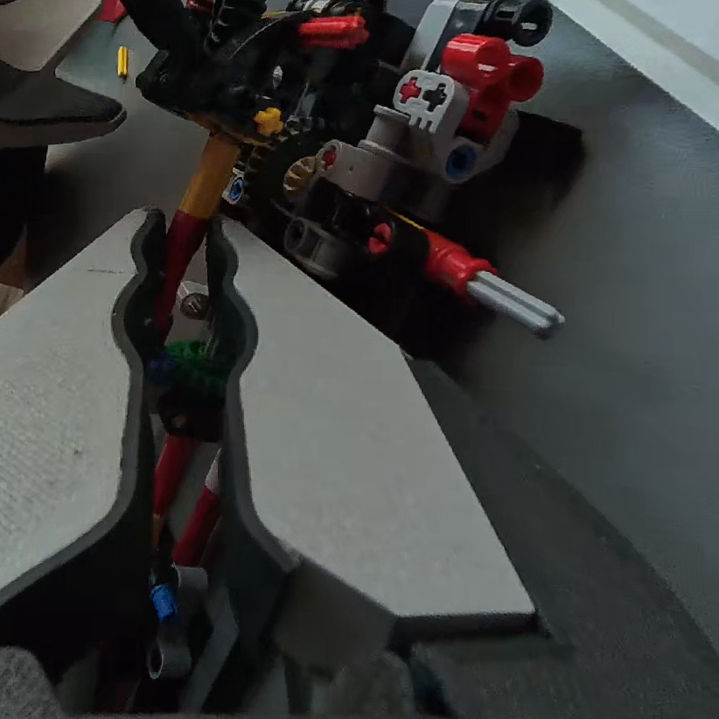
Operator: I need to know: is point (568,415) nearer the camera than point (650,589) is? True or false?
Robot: false
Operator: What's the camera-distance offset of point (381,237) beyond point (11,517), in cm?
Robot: 6.0 cm
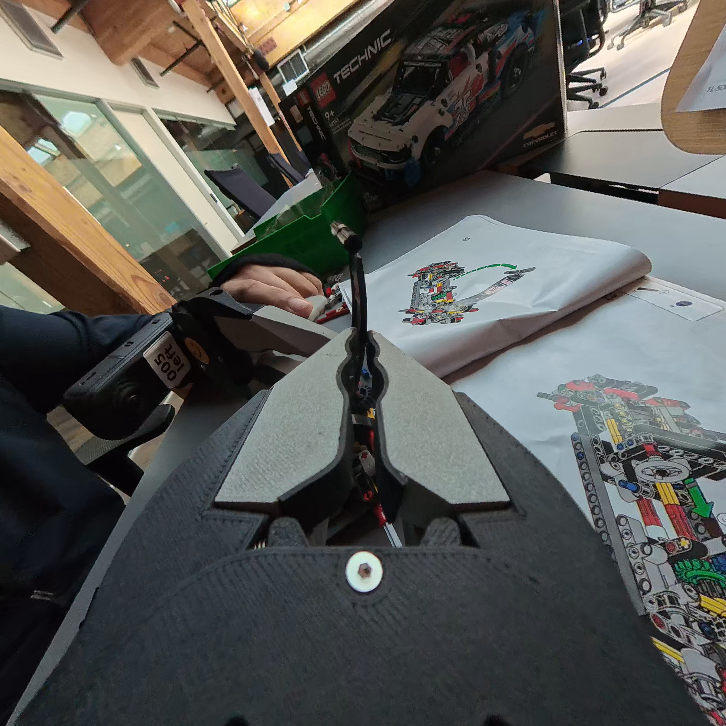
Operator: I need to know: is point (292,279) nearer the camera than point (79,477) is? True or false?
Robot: true
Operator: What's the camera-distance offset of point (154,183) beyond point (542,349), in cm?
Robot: 365.8 cm
